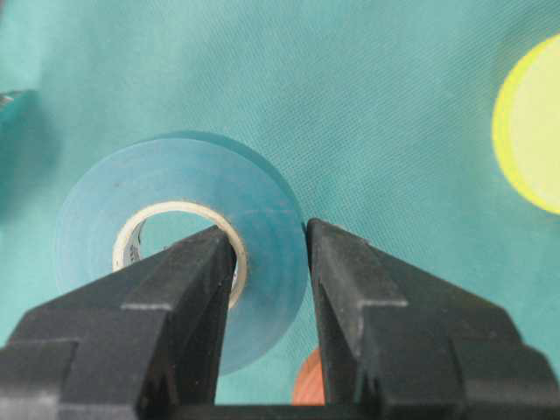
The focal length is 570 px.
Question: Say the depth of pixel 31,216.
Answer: 0.23 meters

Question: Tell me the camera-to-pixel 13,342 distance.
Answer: 0.08 meters

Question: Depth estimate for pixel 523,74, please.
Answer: 0.20 meters

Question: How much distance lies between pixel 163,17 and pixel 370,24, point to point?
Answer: 0.08 meters

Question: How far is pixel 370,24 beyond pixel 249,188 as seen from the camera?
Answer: 0.07 meters

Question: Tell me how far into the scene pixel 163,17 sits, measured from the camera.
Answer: 0.22 meters

